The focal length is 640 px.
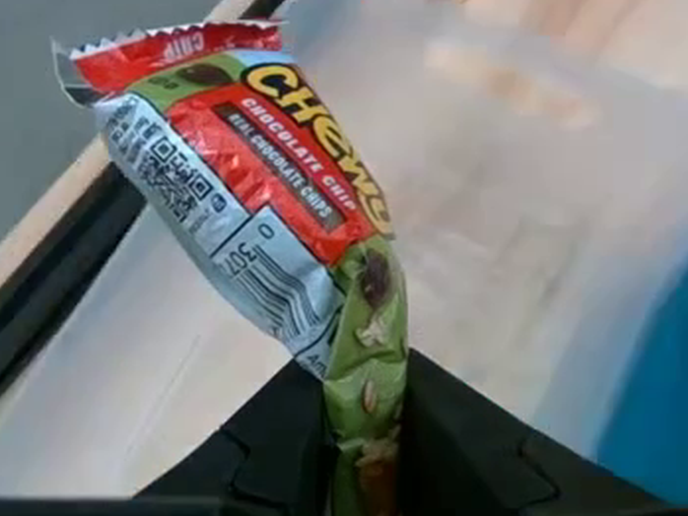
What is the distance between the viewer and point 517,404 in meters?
0.235

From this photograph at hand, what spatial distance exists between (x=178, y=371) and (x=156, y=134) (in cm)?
17.3

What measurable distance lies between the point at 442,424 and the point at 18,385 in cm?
21.5

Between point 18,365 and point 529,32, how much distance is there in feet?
0.858

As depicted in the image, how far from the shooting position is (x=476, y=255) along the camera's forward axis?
256 millimetres

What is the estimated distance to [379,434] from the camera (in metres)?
0.086

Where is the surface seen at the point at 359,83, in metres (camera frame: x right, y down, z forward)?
(0.006, -0.077, 0.285)

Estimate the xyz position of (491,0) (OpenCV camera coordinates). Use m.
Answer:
(0.068, -0.119, 0.303)

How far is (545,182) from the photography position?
0.889 ft

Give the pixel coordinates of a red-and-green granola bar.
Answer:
(249, 127)

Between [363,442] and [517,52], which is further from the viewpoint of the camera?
[517,52]

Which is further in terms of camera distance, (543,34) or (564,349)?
(543,34)

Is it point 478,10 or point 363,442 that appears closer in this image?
point 363,442

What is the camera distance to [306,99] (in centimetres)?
9.8

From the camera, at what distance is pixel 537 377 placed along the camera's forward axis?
23.9 centimetres

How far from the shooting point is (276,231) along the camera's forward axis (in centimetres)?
8.7

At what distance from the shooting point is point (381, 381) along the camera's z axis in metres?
0.086
